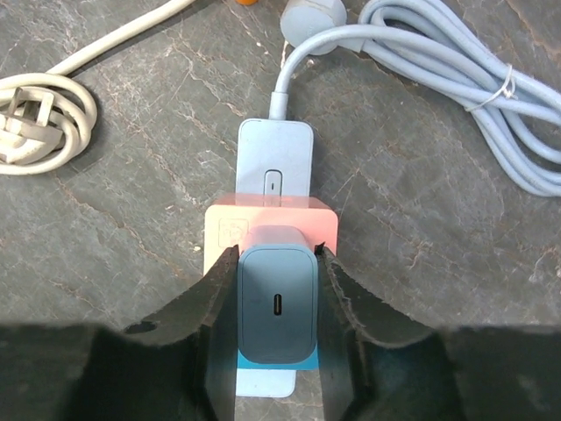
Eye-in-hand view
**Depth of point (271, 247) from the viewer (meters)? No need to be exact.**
0.13 meters

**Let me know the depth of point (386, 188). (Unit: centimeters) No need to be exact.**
25 centimeters

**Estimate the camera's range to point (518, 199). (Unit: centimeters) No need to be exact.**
25 centimeters

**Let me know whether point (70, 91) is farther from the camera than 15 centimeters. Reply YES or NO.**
YES

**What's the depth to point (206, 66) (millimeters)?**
240 millimeters

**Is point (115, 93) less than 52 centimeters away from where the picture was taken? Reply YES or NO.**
YES

